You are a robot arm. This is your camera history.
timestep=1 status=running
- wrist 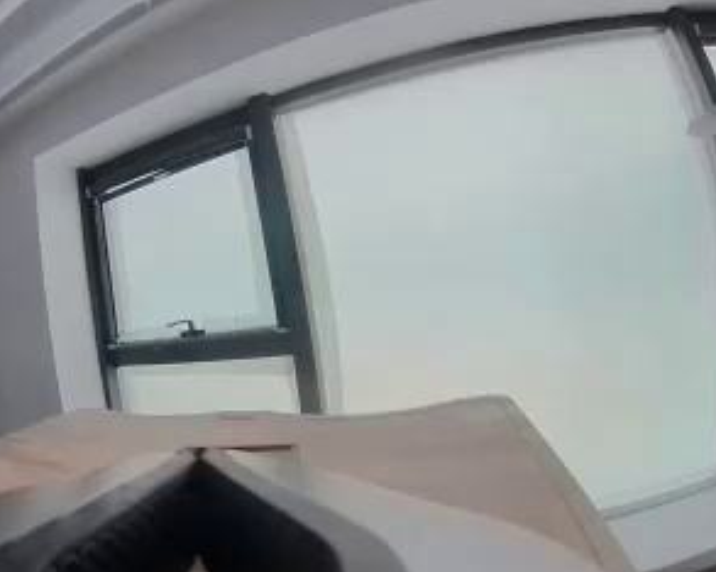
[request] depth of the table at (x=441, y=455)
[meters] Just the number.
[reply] 0.68
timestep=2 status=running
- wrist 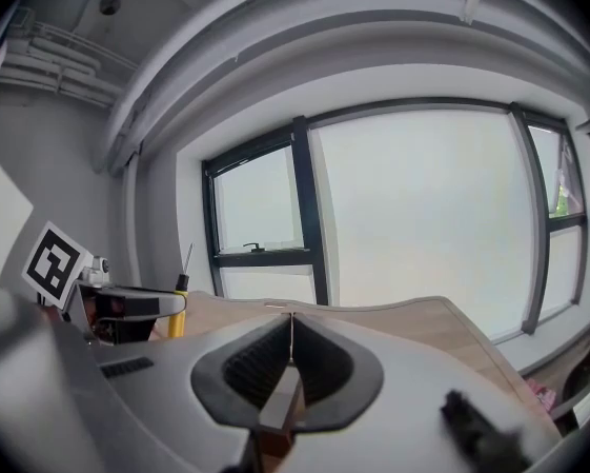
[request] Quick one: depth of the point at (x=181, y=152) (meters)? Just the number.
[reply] 1.02
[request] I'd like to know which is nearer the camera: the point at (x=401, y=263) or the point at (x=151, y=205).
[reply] point at (x=401, y=263)
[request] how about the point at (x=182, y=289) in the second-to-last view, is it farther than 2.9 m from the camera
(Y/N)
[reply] N
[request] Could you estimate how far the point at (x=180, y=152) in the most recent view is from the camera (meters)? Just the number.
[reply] 1.01
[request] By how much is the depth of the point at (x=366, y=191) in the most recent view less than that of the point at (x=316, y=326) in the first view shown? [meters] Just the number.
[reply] 0.43
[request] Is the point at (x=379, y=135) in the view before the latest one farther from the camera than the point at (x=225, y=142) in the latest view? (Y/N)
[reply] Y
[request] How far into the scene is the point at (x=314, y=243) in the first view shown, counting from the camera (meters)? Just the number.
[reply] 1.35
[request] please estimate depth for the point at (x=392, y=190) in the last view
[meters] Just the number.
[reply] 0.83
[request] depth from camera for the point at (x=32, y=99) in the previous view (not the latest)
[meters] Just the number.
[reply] 1.00
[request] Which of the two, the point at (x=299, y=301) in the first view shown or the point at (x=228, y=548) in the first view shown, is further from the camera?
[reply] point at (x=299, y=301) in the first view shown
